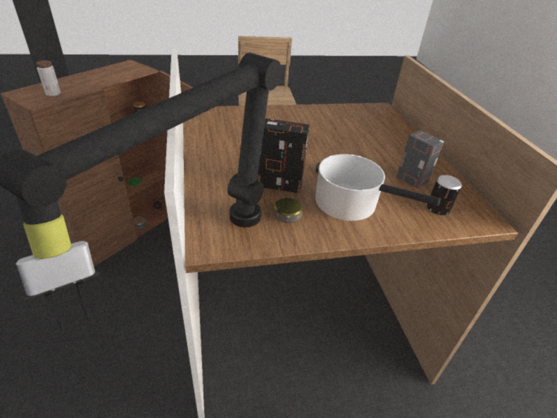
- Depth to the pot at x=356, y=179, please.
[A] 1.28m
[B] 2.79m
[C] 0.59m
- A
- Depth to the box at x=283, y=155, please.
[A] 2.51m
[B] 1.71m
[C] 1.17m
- C
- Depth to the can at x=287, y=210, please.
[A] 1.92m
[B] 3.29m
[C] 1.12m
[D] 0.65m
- C
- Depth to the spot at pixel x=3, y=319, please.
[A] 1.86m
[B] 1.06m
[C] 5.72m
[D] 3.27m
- A
